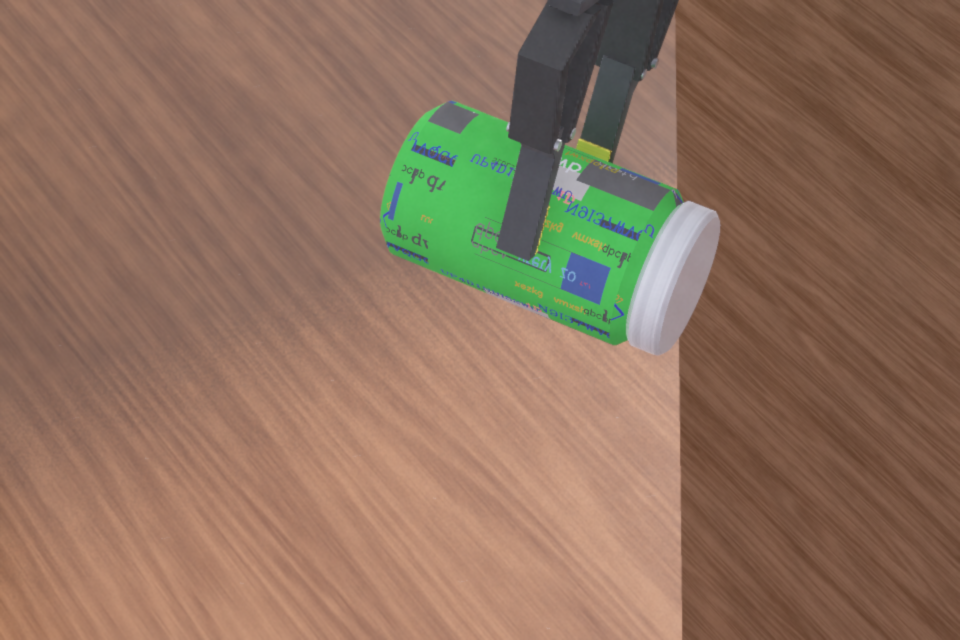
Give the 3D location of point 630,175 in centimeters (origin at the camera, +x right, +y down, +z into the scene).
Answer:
(6.1, -5.9, 114.1)

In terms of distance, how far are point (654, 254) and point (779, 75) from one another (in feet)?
0.88

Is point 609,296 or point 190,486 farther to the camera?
point 190,486

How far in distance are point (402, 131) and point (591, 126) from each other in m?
1.62

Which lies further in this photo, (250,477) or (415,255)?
(250,477)

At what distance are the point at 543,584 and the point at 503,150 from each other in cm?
118.2

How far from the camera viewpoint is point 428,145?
3.746 feet

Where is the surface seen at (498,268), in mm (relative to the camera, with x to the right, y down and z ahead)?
(7, -21, 1138)

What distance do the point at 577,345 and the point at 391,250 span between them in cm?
135.7

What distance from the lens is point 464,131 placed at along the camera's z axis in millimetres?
1146

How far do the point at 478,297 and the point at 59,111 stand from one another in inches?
21.06

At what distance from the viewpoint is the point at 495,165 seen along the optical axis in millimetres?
1136

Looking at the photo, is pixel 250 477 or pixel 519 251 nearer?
pixel 519 251

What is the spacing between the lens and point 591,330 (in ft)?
3.74

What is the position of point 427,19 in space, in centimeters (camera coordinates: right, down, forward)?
(-5.5, -31.3, 293.7)

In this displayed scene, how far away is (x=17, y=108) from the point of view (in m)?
2.85

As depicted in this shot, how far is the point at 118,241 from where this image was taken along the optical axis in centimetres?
267.1

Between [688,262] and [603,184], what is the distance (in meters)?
0.05

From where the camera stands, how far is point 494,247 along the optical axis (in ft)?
3.72

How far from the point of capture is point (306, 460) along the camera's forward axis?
7.931 feet

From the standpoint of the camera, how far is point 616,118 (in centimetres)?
117.0
